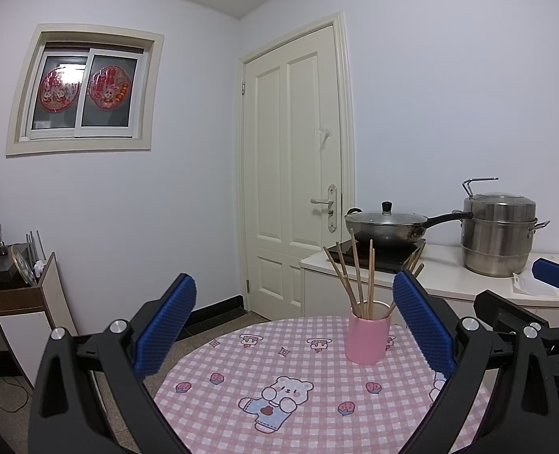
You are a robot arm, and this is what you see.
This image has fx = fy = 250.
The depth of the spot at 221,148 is 1.76 metres.
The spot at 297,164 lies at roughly 1.44 metres from the camera.
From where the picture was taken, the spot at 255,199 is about 1.74 metres away.
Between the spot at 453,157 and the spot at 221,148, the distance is 1.52 metres.
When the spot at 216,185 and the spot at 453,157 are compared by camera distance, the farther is the spot at 216,185.
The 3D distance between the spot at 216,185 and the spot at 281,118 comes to 0.68 metres.
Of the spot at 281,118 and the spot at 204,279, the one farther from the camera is the spot at 204,279.
